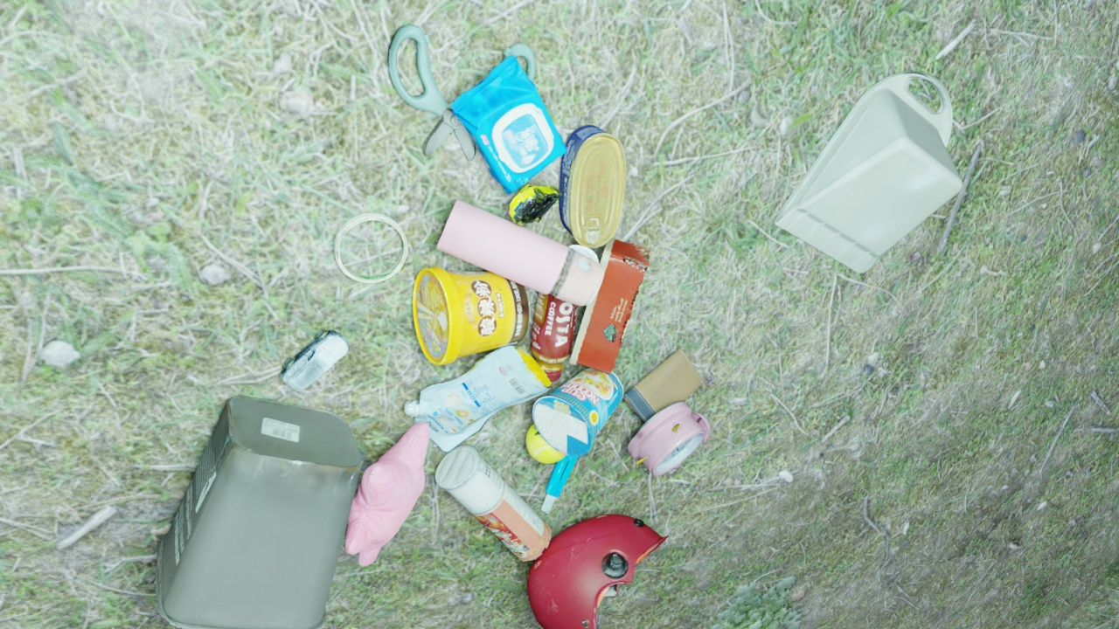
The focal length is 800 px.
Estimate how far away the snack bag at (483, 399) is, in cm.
107.7
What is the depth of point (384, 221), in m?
0.947
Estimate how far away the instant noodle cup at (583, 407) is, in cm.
112.0
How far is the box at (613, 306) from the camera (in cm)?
106.9
